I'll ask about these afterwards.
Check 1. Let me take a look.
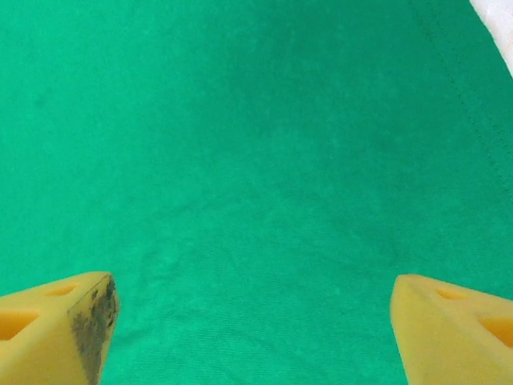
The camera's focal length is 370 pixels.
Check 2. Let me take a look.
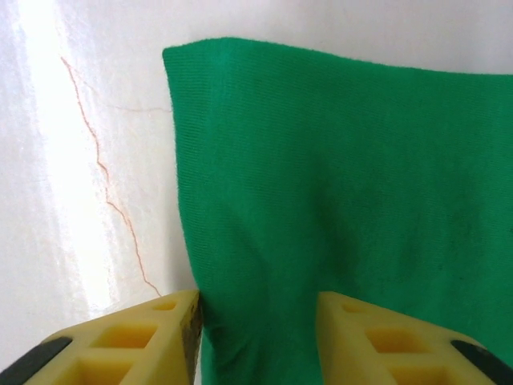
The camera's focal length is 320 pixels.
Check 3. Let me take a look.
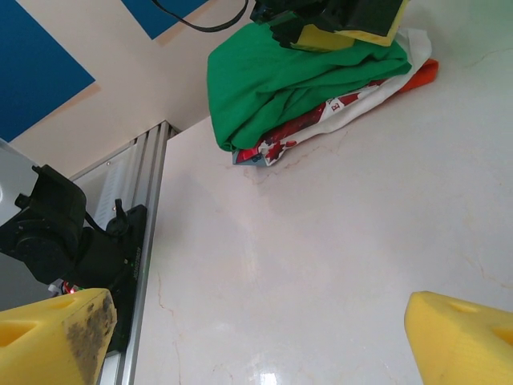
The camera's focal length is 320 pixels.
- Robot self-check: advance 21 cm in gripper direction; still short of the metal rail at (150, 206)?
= Yes
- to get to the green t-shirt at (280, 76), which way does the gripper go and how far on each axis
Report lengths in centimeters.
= right 2.0, up 3.7, forward 24.1
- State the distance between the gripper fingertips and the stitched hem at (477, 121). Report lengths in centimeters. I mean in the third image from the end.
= 11.8
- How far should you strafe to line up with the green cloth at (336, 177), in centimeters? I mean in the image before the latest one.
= right 2.7
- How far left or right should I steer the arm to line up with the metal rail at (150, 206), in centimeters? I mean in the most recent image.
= left 15.3
